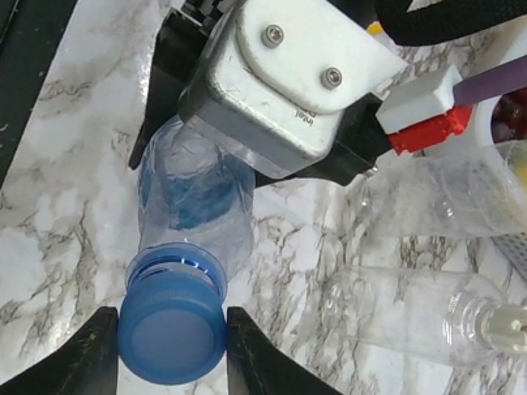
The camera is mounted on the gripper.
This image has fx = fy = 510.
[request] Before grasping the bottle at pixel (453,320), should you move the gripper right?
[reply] yes
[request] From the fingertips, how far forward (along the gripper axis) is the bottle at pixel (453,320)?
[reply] 10.4 cm
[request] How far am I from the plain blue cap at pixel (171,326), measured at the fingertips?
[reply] 1.4 cm
